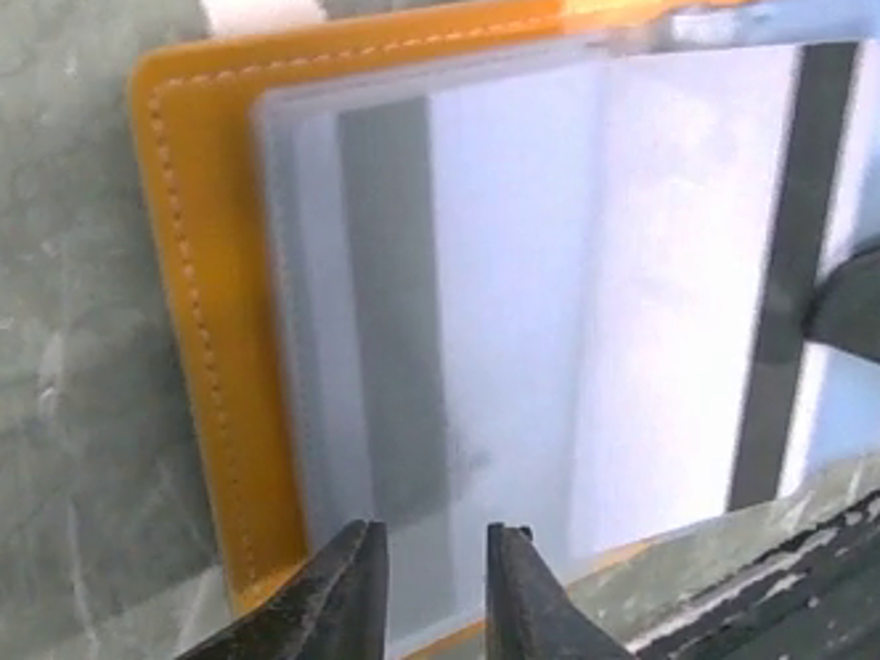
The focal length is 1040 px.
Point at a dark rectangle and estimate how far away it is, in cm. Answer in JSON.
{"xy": [828, 64], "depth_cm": 16.4}
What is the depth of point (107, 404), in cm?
13.4
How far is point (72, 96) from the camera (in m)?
0.12
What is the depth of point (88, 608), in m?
0.14
